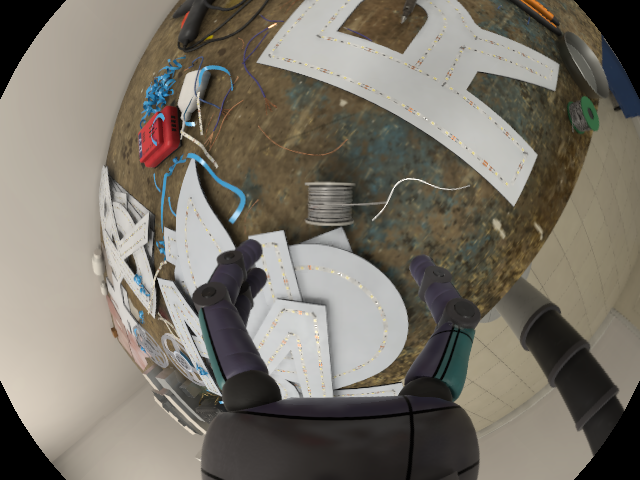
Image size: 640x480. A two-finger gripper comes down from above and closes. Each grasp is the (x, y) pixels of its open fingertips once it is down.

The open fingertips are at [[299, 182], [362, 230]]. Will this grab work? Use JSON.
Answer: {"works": true}

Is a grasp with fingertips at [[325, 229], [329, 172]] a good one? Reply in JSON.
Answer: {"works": true}

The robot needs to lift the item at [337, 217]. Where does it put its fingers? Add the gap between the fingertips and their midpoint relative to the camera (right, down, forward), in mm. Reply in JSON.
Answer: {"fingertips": [[302, 201], [364, 202]], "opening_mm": 61, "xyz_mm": [12, -37, 200]}

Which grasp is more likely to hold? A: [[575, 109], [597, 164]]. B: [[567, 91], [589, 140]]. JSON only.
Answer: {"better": "B", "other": "finger_hits_object"}

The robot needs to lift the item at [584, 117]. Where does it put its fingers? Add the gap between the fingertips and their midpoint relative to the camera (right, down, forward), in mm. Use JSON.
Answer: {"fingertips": [[569, 93], [586, 140]], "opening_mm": 66, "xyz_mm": [337, -160, 79]}

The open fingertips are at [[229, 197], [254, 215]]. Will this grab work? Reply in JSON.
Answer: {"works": true}

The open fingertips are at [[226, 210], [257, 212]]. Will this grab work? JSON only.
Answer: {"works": false, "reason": "slips"}

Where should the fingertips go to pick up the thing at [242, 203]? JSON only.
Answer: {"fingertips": [[229, 198], [253, 225]]}

